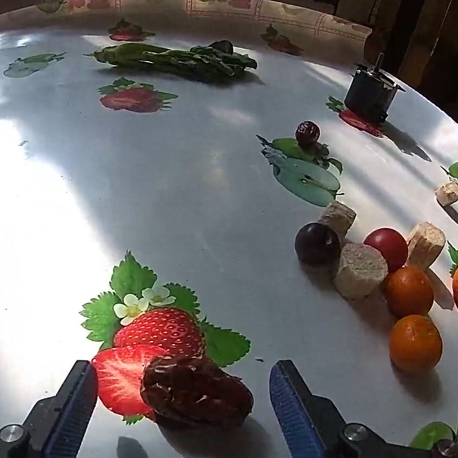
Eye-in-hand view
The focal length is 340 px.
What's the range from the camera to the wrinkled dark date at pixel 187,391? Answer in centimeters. 12.0
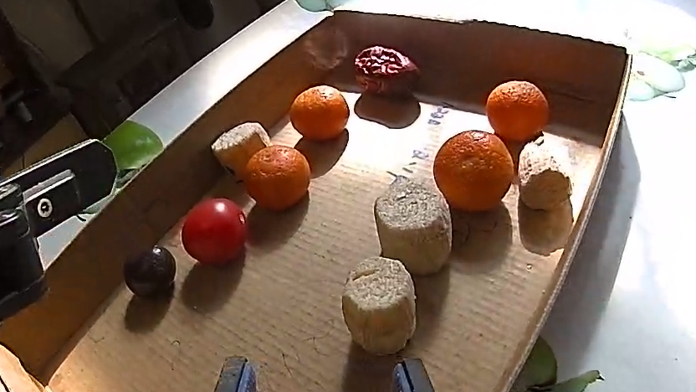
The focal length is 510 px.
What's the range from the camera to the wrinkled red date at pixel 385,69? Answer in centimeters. 28.6
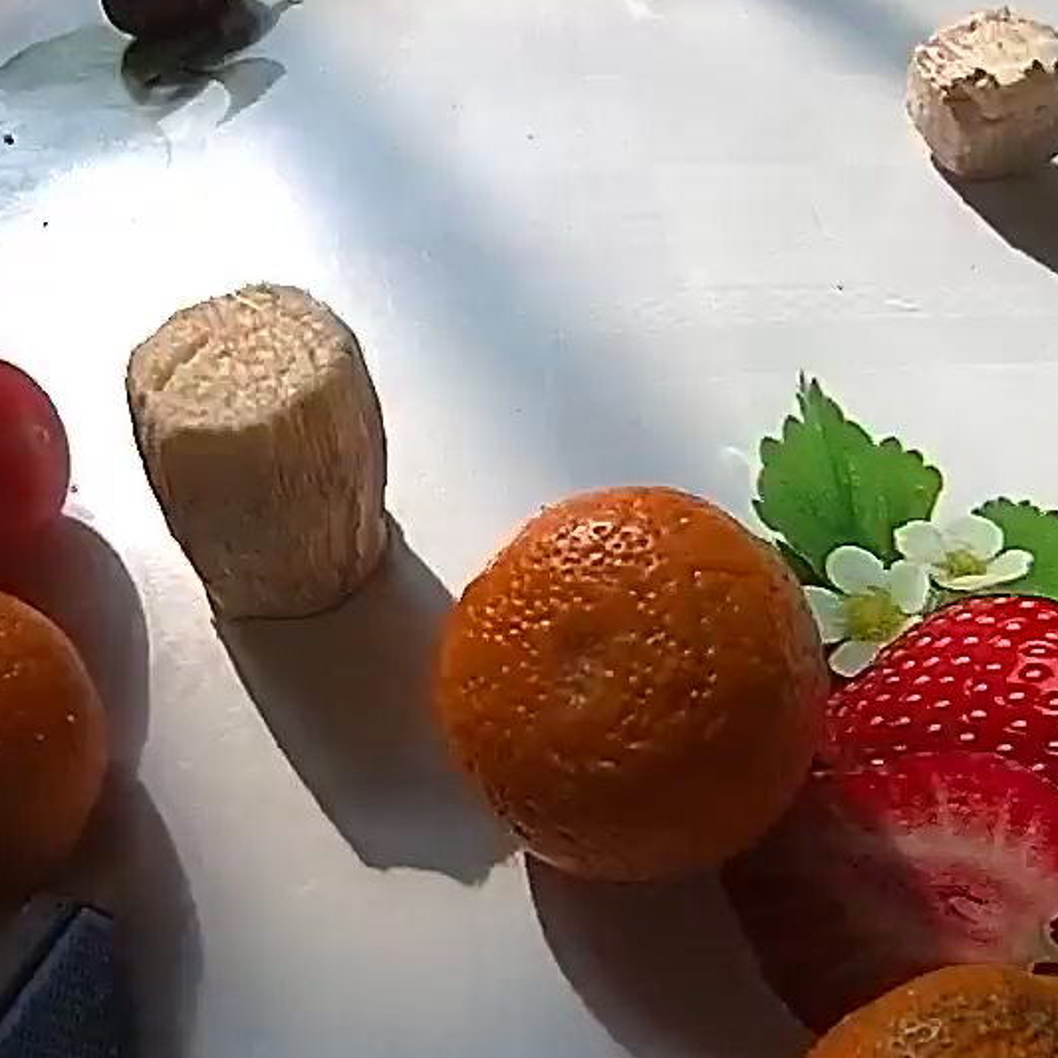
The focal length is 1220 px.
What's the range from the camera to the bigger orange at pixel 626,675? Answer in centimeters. 10.0
